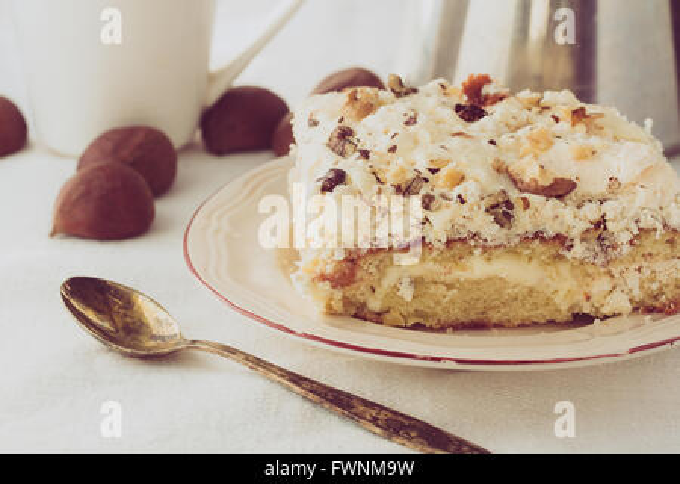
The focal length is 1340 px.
Input: The silver spoon is how far from the camera? Roughly is fine. Tell me briefly.
Output: 37 centimeters from the camera.
Input: What distance is the spoon handle at (352, 407) from the camera at? Roughly is fine. Tell me briefly.
Output: 34 centimeters from the camera.
